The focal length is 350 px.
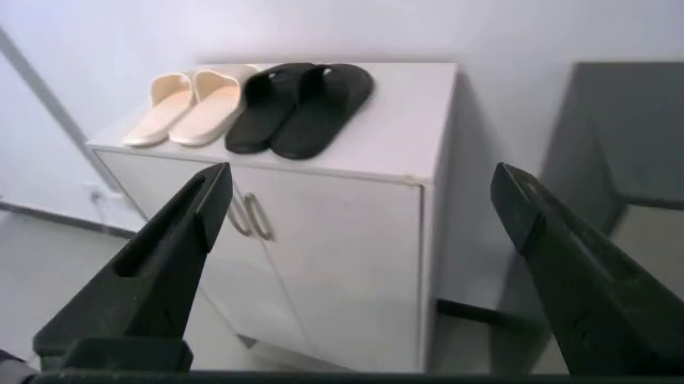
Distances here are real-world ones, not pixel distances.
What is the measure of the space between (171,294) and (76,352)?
0.026 m

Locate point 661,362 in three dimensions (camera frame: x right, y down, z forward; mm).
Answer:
(55, 30, 60)

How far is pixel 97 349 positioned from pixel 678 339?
101mm

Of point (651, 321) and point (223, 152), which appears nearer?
point (651, 321)

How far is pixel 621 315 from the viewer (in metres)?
0.067

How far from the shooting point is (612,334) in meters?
0.069

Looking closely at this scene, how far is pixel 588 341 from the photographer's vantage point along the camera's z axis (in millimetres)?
76

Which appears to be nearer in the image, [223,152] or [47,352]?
[47,352]

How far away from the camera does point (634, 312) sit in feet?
0.220

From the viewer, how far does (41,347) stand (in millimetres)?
60

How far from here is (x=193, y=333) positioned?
3.733ft

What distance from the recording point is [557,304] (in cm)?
8.8

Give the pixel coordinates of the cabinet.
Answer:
[353, 266]

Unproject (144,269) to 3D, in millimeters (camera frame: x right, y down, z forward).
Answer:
(-45, 18, 79)

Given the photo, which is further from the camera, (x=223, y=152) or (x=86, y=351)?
(x=223, y=152)

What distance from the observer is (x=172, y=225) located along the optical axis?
0.092 metres

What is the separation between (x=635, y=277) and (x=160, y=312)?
10.5cm
